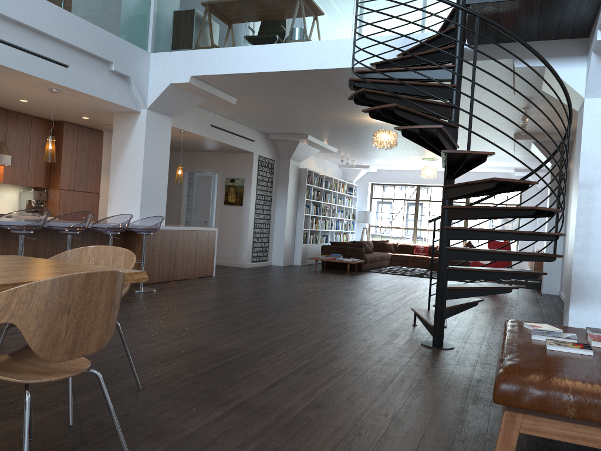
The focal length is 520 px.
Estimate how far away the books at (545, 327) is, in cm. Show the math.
Edges: (523, 326), (561, 329)
Real size ≈ 25.3 cm
Apparent size = √((561 - 523)² + (329 - 326)²) = 38 px
Depth = focal length × real size / apparent size = 520 × 25.3 / 38 = 346.2 cm
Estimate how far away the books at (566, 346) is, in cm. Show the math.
Edges: (545, 343), (592, 350)
Real size ≈ 26.2 cm
Apparent size = √((592 - 545)² + (350 - 343)²) = 48 px
Depth = focal length × real size / apparent size = 520 × 26.2 / 48 = 283.8 cm
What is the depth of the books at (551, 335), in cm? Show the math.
Edges: (531, 334), (577, 337)
Real size ≈ 27.8 cm
Apparent size = √((577 - 531)² + (337 - 334)²) = 46 px
Depth = focal length × real size / apparent size = 520 × 27.8 / 46 = 314.3 cm
